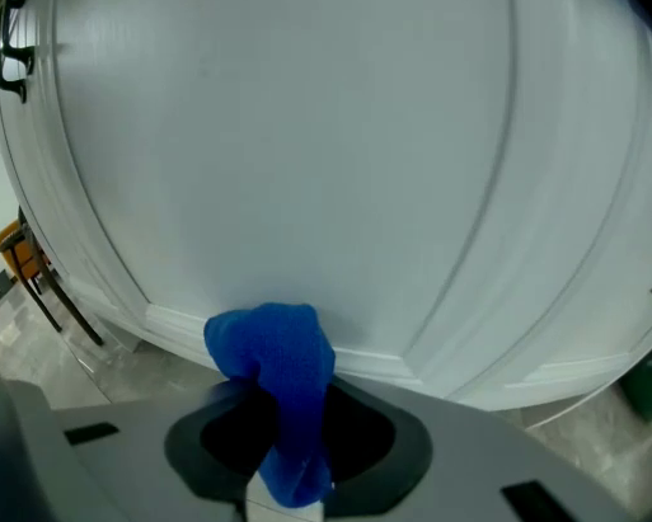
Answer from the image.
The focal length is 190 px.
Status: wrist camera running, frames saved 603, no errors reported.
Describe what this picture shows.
A gripper holds a bright blue cloth in front of a pale panelled cabinet, with a tiled floor and part of a chair visible to the left.

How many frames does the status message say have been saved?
603 frames

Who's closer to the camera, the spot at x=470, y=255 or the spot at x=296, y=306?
spot at x=470, y=255

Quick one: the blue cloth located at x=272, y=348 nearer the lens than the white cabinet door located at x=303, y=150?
no

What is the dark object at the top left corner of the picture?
It is a black handle on the pale cabinet.

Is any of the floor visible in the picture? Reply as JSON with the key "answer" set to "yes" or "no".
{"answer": "yes"}

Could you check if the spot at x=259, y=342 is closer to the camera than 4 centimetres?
no

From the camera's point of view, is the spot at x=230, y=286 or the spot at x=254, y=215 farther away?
spot at x=230, y=286

